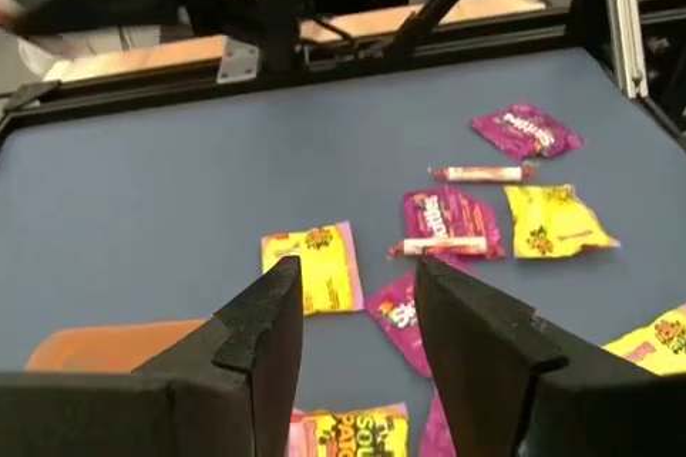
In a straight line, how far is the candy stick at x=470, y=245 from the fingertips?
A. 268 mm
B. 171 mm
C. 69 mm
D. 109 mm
A
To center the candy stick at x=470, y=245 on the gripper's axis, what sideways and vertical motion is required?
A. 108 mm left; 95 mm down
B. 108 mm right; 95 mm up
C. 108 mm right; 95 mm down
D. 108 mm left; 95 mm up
C
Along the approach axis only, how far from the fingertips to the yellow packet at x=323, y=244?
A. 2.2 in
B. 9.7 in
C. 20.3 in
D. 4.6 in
B
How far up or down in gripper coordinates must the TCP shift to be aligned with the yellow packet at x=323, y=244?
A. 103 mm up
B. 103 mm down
B
